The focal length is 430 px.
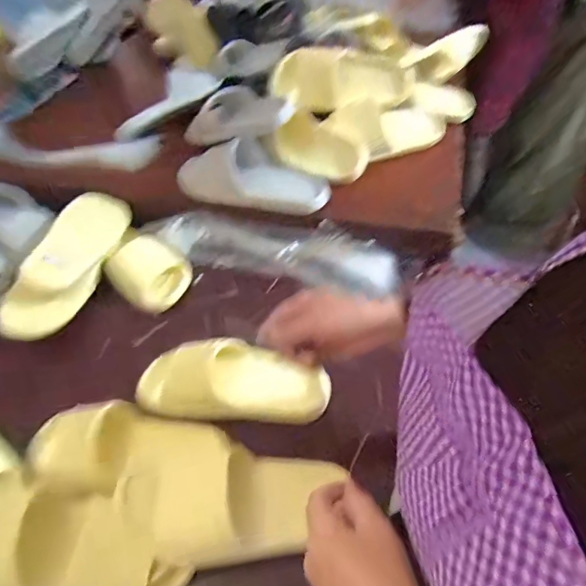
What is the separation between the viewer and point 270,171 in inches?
29.01

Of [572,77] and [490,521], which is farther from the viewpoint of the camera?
[572,77]

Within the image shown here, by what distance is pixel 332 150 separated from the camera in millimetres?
736

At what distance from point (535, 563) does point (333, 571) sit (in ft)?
0.520

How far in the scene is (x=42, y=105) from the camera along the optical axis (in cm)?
99.8

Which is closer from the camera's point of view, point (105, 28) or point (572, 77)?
point (105, 28)

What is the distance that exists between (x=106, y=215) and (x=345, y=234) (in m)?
0.415

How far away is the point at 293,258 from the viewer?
28.94 inches

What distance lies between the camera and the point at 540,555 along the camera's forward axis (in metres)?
0.174

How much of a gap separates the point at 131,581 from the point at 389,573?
298 mm

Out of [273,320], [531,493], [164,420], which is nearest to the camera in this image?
[531,493]

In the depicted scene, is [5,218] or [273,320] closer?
[273,320]

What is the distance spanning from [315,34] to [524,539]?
1150mm

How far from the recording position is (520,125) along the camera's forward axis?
1424 mm

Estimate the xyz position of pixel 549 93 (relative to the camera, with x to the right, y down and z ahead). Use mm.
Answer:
(809, -629, 1371)

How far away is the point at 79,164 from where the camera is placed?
888mm

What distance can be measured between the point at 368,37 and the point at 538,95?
629mm

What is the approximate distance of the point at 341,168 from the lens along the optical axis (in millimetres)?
750

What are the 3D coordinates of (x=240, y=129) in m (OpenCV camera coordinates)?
(-0.091, -0.285, 0.757)

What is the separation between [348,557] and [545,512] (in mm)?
160

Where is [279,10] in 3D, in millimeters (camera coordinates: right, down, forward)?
(-33, -710, 1095)

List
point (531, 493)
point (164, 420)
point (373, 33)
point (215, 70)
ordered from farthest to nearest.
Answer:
point (373, 33) > point (215, 70) > point (164, 420) > point (531, 493)

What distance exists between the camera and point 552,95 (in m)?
1.375
